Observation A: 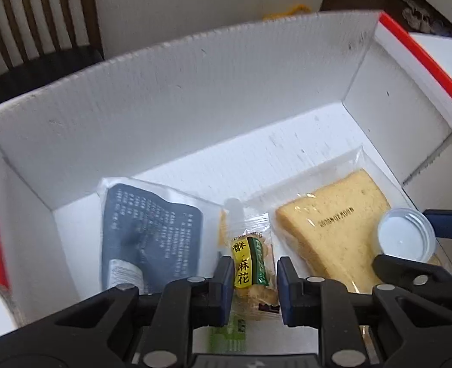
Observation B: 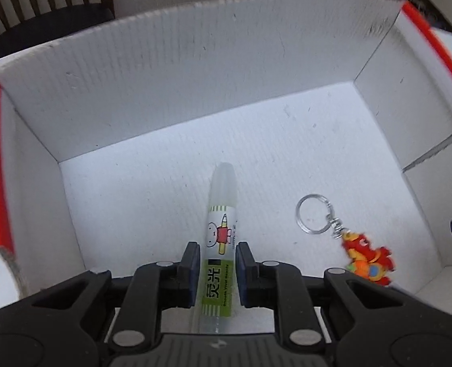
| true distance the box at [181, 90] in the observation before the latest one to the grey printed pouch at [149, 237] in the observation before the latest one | 9 centimetres |
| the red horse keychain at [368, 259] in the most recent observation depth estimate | 20 centimetres |
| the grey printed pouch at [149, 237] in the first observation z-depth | 17 centimetres |
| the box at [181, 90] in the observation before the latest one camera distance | 19 centimetres |
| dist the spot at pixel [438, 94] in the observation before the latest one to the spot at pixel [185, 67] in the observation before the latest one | 17 centimetres |
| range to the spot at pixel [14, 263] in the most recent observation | 9 centimetres |
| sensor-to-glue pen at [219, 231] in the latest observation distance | 19 centimetres |
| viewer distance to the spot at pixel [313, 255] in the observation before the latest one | 19 centimetres |
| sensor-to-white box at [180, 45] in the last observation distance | 15 centimetres |
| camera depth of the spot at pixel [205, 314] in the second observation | 17 centimetres |
